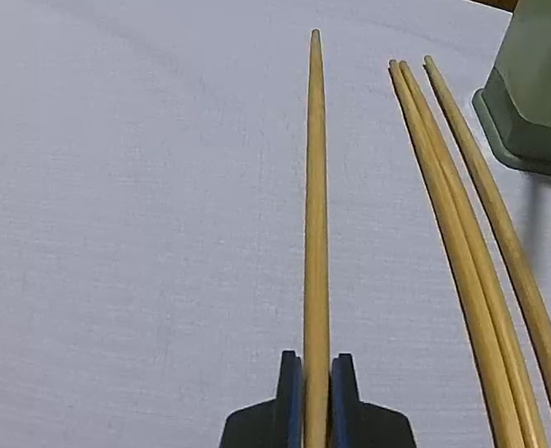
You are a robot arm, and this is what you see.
Can you tell if the spot at (181, 215) is more than 8 centimeters away from the camera? Format: JSON -> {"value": true}
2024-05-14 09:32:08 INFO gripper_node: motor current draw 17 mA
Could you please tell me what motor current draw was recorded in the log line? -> The recorded motor current draw was 17 mA.
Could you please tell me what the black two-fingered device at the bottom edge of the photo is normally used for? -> Gripping and holding objects
Does the long wooden chopstick near (316, 205) appear closer to the camera than the spot at (4, 69) in this picture? Format: JSON -> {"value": true}
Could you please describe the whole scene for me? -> Several thin, tapered wooden sticks lie on a pale, cloth-like surface, with one in line with a dark gripper at the bottom and the others grouped at the right. Part of a greyish-green object with a flared base is visible at the upper right.
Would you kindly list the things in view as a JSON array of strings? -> ["thin wooden sticks", "dark gripper fingers", "greyish-green object with a flared base", "pale cloth-like surface"]
the depth at the spot at (27, 389) in centimetres? Format: JSON -> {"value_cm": 12.0}
